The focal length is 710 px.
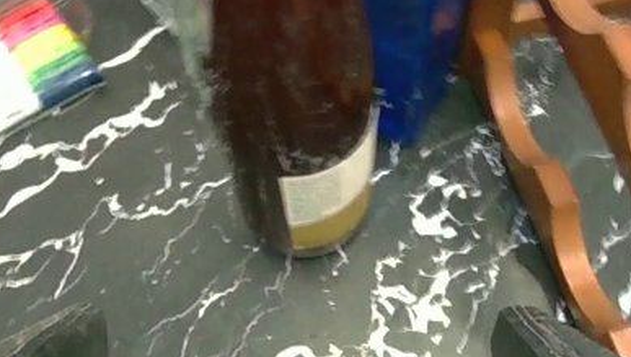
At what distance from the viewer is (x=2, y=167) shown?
0.439 m

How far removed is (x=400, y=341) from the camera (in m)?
0.376

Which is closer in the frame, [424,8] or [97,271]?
[424,8]

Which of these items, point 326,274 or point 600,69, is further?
point 326,274

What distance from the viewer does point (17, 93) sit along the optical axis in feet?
1.477

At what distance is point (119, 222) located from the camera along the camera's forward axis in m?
0.417

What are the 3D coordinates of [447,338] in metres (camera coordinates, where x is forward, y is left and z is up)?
(0.375, -0.072, -0.087)

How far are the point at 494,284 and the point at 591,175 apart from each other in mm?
94

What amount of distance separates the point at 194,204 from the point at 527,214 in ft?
0.640

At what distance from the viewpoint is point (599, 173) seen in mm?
419

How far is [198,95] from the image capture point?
0.457 metres

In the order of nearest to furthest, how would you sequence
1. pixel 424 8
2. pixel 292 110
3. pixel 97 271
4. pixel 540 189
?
pixel 292 110
pixel 424 8
pixel 540 189
pixel 97 271

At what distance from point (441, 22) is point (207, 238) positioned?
0.579 feet

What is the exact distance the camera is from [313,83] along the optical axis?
10.54 inches

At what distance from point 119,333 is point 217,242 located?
74 mm

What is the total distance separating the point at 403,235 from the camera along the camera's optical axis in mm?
405

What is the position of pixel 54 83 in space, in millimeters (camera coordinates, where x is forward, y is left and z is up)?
(451, 162, 58)

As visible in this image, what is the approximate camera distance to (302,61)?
25.8cm

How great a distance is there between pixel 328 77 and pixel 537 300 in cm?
19.5

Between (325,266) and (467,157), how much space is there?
0.110 metres

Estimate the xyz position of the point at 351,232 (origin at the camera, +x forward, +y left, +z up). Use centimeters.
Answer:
(38.8, -2.0, -3.0)

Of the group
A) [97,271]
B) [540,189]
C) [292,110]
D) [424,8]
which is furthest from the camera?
[97,271]
